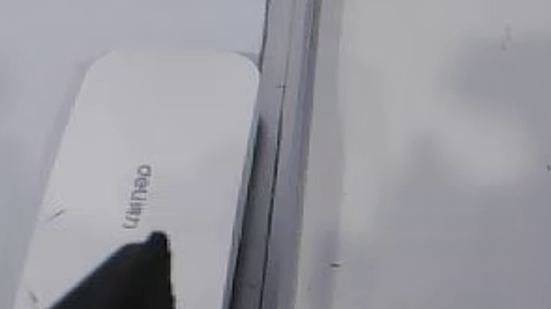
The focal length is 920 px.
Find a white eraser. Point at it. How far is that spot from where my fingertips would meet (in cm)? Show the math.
Where the fingertips would meet: pixel (391, 299), depth: about 12.1 cm
White eraser: pixel (156, 150), depth: about 30.4 cm
Forward = object depth - fingertip depth = 30.4 - 12.1 = 18.3 cm
Right of the fingertips: about -7.9 cm
Down from the fingertips: about -1.1 cm
Straight-line distance = sqrt(forward^2 + right^2 + down^2) = sqrt(18.3^2 + (-7.9)^2 + (-1.1)^2) = 20.0 cm
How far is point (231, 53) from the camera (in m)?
0.336
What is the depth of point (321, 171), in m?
0.352
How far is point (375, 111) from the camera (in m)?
0.368
